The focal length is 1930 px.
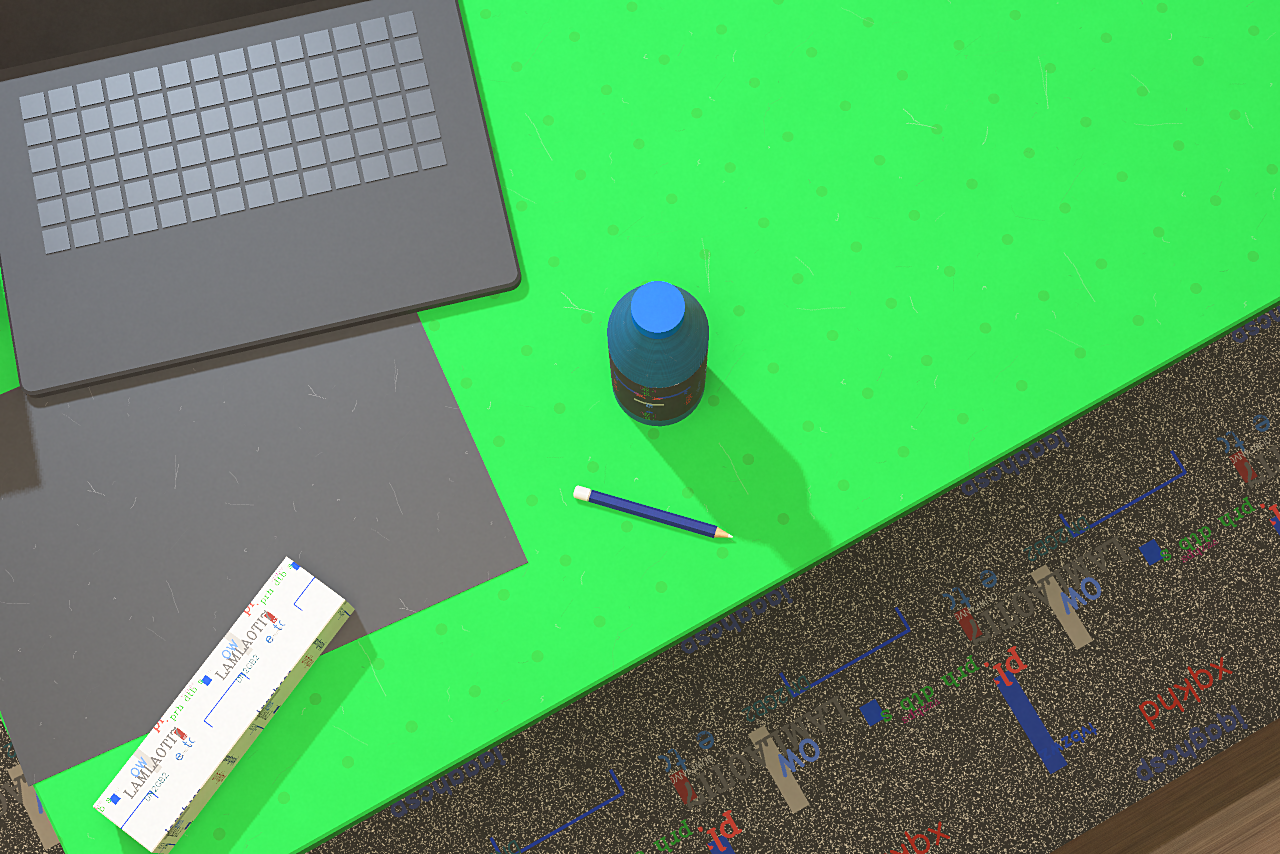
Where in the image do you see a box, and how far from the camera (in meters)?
[224, 708], 1.145 meters

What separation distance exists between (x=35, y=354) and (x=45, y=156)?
133mm

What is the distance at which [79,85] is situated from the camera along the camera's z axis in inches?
49.93

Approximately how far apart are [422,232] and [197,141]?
16.1cm

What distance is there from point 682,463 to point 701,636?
811mm

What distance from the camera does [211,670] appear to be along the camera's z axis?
1.150m

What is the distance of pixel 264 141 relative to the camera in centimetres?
125.9

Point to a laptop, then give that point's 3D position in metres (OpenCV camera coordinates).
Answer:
(235, 178), at (-0.262, -0.161, 1.252)

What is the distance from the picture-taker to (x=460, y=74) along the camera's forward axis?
1268 millimetres

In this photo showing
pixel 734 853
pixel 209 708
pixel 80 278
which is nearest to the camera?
pixel 209 708

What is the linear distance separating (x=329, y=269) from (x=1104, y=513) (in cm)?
106.6

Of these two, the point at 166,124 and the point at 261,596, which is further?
the point at 166,124

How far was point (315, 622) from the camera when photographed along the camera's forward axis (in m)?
1.156

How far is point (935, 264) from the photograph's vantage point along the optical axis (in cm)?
124.7

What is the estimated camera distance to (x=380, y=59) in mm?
1270

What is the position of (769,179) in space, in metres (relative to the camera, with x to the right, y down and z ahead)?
(0.084, -0.161, 1.262)

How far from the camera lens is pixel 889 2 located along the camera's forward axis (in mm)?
1291

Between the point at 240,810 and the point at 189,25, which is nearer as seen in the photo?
the point at 240,810

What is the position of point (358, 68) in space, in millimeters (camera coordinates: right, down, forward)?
(-185, -235, 1269)
